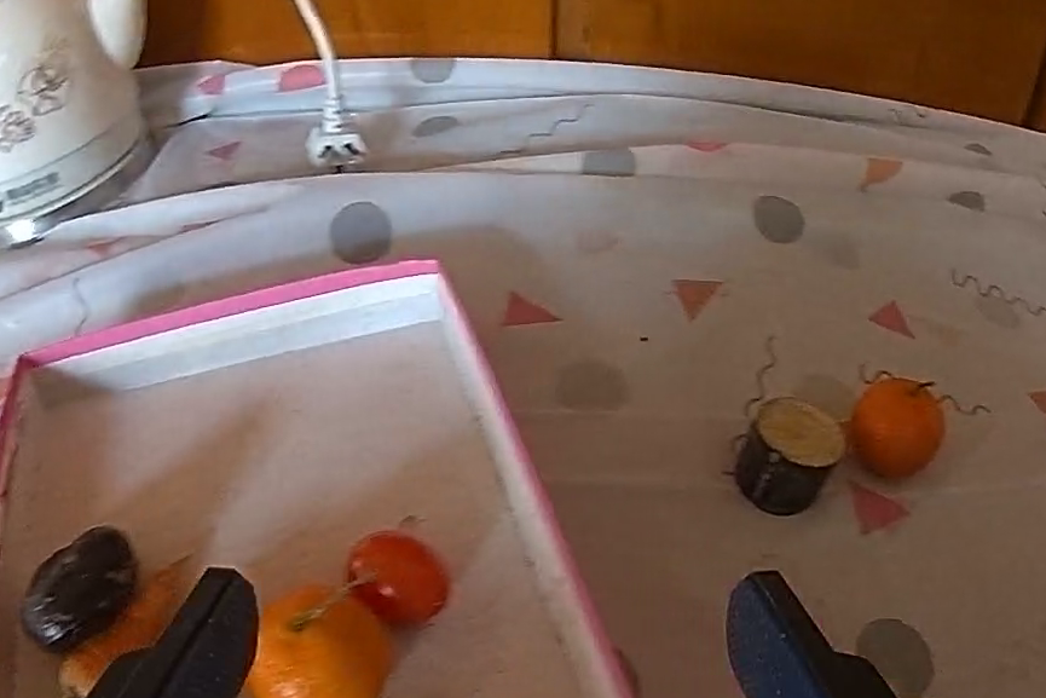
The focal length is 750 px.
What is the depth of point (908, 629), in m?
0.214
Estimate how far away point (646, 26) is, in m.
0.459
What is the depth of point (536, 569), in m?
0.228
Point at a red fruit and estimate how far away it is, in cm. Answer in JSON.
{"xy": [398, 572], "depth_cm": 20.3}
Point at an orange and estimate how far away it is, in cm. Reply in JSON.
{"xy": [317, 676], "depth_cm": 17.5}
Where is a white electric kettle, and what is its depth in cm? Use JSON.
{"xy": [28, 125], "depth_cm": 35.2}
